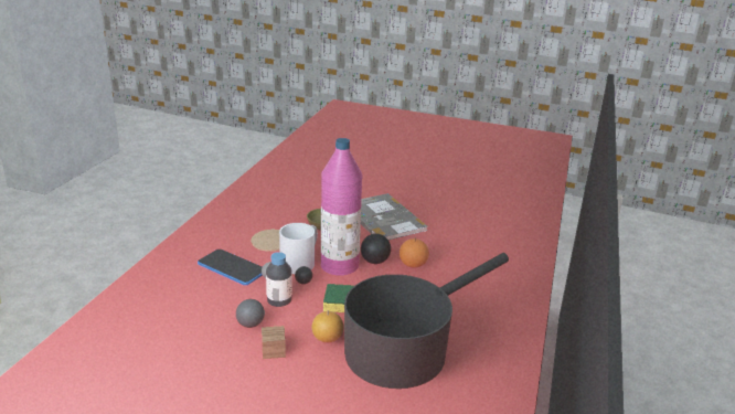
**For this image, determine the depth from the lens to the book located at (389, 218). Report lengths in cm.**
175 cm

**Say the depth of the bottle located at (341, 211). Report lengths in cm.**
146 cm

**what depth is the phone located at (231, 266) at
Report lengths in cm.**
153 cm

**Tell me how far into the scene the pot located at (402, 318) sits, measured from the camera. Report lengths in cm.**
138 cm

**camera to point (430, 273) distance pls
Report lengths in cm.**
155 cm

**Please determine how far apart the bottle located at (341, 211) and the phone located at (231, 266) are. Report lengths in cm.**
29 cm

